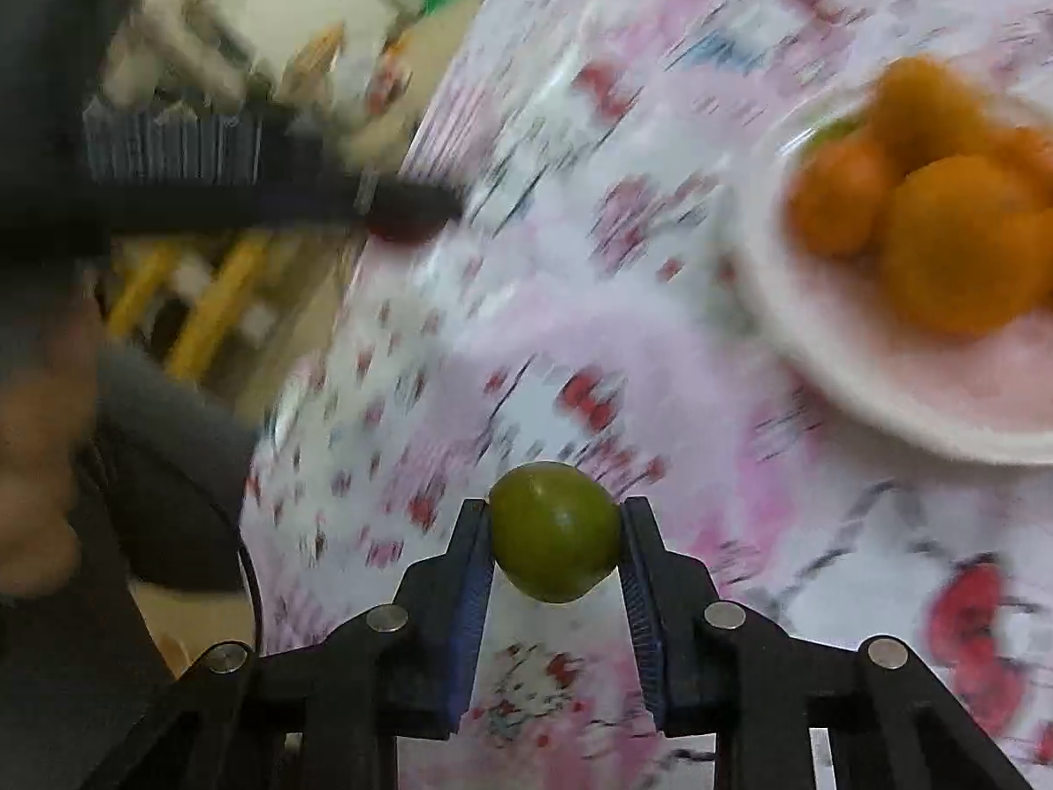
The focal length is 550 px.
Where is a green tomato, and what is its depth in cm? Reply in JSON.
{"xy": [555, 525], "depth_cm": 10.6}
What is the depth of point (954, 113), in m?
0.147
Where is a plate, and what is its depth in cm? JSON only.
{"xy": [844, 333], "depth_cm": 17.3}
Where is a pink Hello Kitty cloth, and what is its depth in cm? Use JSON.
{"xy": [535, 294], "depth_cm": 23.6}
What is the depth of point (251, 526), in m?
0.236
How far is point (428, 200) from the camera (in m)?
0.145
